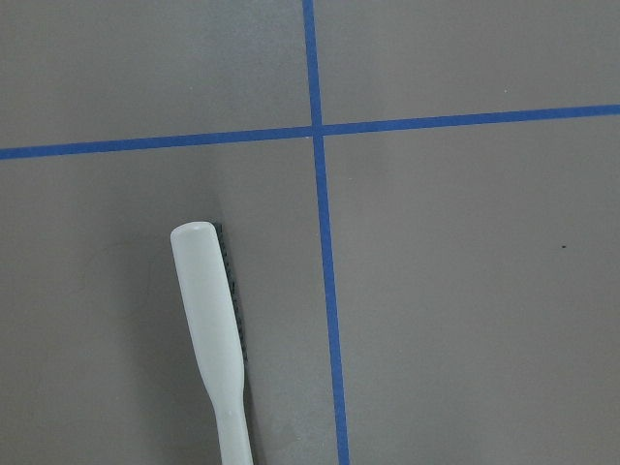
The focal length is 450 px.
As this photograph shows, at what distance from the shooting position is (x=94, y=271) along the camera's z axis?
418 mm

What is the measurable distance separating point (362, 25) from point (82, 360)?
0.413 metres

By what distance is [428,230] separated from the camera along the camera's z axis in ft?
1.411

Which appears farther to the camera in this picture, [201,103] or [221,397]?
[201,103]

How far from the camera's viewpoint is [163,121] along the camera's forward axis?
0.423 meters

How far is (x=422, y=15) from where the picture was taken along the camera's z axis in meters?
0.434

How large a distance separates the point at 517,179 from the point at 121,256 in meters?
0.385

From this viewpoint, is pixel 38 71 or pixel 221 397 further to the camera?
pixel 38 71

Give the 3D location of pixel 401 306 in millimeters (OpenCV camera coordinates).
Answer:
(86, 72, 428)

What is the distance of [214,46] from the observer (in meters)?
0.427

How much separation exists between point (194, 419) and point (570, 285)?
0.381 metres

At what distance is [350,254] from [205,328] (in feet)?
0.488

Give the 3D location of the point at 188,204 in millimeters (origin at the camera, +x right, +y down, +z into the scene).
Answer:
(-116, -25, 422)

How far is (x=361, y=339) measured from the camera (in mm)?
425

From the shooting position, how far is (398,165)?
431 mm

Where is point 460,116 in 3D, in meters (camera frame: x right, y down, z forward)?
(0.145, -0.111, 0.434)

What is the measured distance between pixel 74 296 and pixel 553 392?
0.464 meters

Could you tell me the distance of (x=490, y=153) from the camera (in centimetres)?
43.4

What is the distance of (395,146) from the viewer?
43.1 cm

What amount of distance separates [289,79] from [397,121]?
111 millimetres
